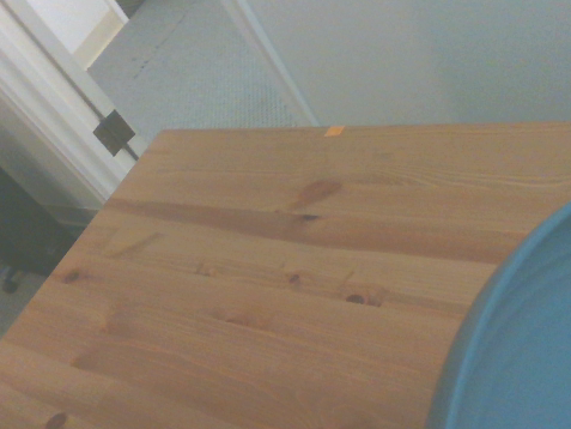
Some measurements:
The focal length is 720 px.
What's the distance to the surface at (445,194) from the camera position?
Approx. 67.2 centimeters.
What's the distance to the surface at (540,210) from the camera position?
Approx. 61.0 centimeters.
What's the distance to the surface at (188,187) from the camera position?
Approx. 89.3 centimeters.
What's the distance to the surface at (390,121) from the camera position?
Approx. 125.6 centimeters.
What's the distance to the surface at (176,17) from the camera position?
Approx. 340.9 centimeters.
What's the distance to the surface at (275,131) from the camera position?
Approx. 88.4 centimeters.
